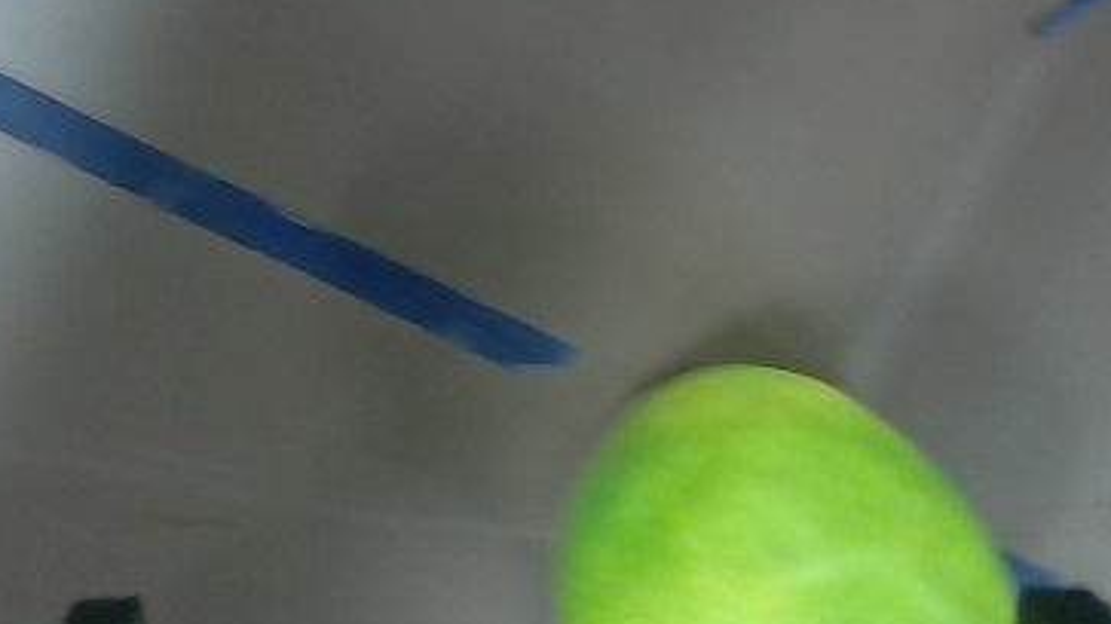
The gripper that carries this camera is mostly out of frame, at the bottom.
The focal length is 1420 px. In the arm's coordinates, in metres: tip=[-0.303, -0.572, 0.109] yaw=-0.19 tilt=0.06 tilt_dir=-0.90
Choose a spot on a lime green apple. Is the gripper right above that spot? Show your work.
Lime green apple: pixel (781, 604)
Going straight down, the gripper lands at: (503, 316)
Offset right in the image ≈ 0.041 m
Offset up in the image ≈ -0.032 m
Image right, in the arm's axes = (cos(yaw), sin(yaw)) = (cos(-0.19), sin(-0.19)) = (0.982, -0.189)
Image up, in the arm's axes = (-sin(yaw), cos(yaw)) = (0.189, 0.982)
Move = offset right × image right + offset up × image up = 0.041 × (0.982, -0.189) + (-0.032) × (0.189, 0.982) = (0.034, -0.039) m
Goal = tip + move = (-0.303, -0.572) + (0.034, -0.039) = (-0.269, -0.611) m
Length of the move = √(0.034² + (-0.039)²) = 0.052 m
Lined up (within 0.02 m)? 0.052 ≥ 0.02, so no
